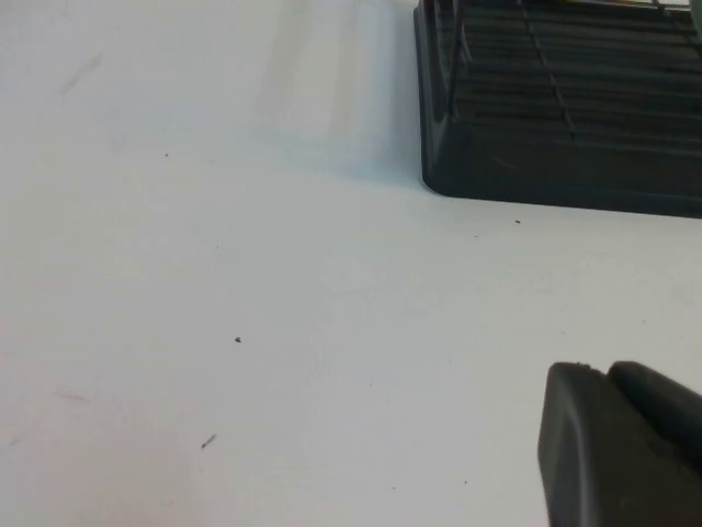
Operator: Given point (x=677, y=157) and point (x=159, y=354), return the one closer to the camera.
Robot: Point (x=159, y=354).
Operator: how far apart point (x=159, y=354) and point (x=150, y=127)
Robot: 185 millimeters.
Operator: I need to know which is nearer the camera, point (x=661, y=440) or point (x=509, y=189).
Robot: Point (x=661, y=440).
Operator: Compare the depth of point (x=512, y=358) and point (x=150, y=127); which is closer to the camera?
Robot: Point (x=512, y=358).
